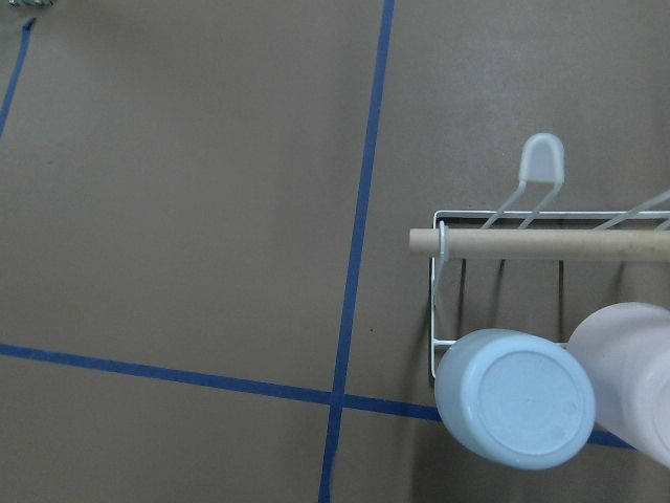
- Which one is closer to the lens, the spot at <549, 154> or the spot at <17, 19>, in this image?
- I'd say the spot at <549, 154>.
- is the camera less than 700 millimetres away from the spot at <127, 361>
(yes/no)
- yes
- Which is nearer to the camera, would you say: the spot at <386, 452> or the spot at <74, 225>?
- The nearer one is the spot at <386, 452>.
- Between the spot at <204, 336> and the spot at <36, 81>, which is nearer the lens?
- It looks like the spot at <204, 336> is nearer.
